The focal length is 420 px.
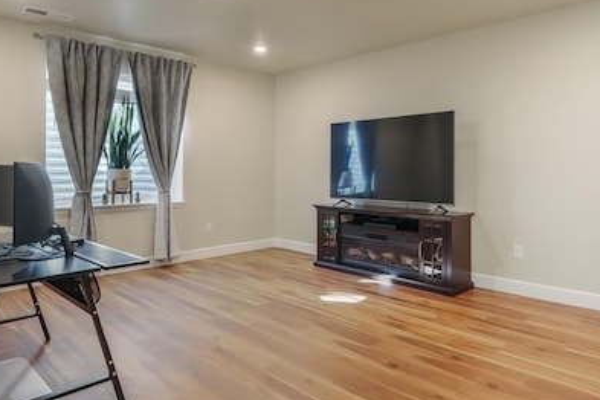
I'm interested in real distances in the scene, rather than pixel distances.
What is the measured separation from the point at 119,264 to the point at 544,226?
138 inches

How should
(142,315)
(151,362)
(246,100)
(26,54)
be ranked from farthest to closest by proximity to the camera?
(246,100), (26,54), (142,315), (151,362)

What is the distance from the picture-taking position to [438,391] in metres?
2.28

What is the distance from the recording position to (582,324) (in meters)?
3.17

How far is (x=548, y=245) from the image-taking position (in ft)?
12.2

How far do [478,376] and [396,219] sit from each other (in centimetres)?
230

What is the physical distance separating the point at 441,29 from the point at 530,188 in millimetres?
1809

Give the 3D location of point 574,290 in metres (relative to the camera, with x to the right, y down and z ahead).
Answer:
(2.38, 0.78, 3.60)

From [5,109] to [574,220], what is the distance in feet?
17.5

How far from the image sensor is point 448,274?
13.0 ft

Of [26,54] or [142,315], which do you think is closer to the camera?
[142,315]

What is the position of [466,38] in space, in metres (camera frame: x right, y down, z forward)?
(1.72, -1.66, 4.14)

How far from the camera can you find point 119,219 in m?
4.96

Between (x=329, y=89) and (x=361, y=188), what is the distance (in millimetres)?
1534

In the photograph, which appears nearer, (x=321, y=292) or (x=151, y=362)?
(x=151, y=362)

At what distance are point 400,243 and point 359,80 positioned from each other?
2.14 meters

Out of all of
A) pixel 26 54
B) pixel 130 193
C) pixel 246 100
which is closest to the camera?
pixel 26 54

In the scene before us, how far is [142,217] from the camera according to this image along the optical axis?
16.9 ft

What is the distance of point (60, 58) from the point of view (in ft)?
14.1

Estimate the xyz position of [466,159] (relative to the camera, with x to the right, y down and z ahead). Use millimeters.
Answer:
(1712, -424, 4223)

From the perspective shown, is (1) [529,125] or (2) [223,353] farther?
(1) [529,125]

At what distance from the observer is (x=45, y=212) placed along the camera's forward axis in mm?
2306

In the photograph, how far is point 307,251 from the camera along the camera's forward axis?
5954 mm
